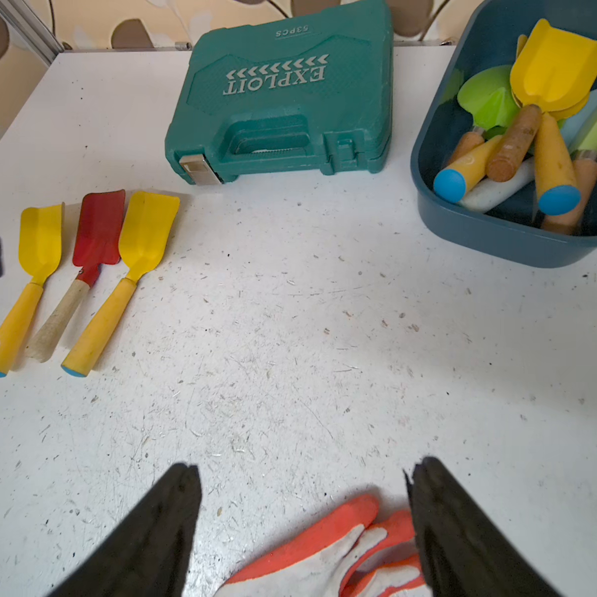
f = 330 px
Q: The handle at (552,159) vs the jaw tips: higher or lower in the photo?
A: Higher.
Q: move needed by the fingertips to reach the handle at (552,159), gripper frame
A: 191 mm right, 58 mm up, 207 mm forward.
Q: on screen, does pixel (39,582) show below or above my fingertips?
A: Below.
